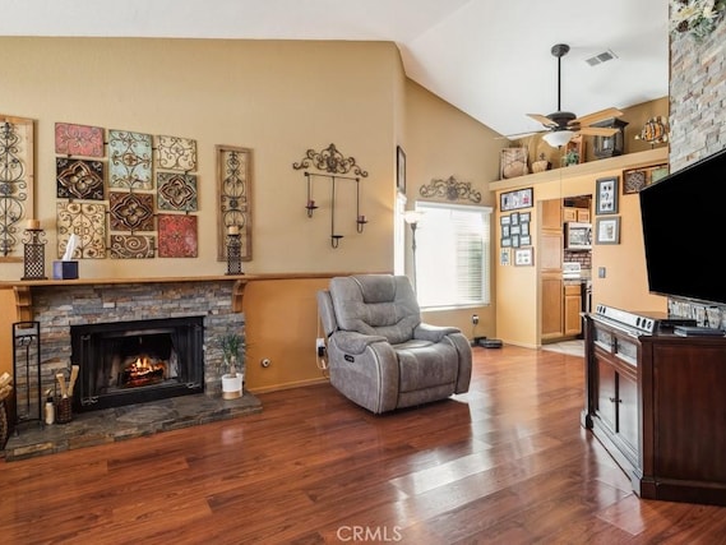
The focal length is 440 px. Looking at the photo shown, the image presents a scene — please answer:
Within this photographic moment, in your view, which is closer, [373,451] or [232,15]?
[373,451]

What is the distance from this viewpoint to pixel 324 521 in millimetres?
2048

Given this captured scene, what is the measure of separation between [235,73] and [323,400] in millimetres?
2995

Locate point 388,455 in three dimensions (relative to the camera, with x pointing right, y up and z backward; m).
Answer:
(0.16, -1.13, -2.73)

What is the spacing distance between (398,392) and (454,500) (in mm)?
1200

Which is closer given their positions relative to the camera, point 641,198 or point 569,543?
point 569,543

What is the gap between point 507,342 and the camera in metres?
6.29

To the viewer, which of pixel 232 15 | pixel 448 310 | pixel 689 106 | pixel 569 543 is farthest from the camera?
pixel 448 310

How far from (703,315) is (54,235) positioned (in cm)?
446

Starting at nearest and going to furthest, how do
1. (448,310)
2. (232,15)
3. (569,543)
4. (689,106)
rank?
(569,543) → (689,106) → (232,15) → (448,310)

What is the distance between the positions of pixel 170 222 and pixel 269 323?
4.07ft

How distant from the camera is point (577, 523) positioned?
6.59 ft

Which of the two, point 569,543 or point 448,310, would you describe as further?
point 448,310

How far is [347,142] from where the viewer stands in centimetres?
450

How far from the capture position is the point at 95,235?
344 cm

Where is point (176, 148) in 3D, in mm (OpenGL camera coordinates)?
(-1558, 1036, -3709)

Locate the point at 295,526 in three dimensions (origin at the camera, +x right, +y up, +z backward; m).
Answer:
(-0.31, -1.15, -2.01)

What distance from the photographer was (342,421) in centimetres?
332

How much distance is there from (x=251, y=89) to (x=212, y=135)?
1.91ft

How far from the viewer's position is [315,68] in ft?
14.2

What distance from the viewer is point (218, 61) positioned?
12.7ft

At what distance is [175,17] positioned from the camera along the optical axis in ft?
11.1

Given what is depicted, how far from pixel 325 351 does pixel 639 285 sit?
350 cm
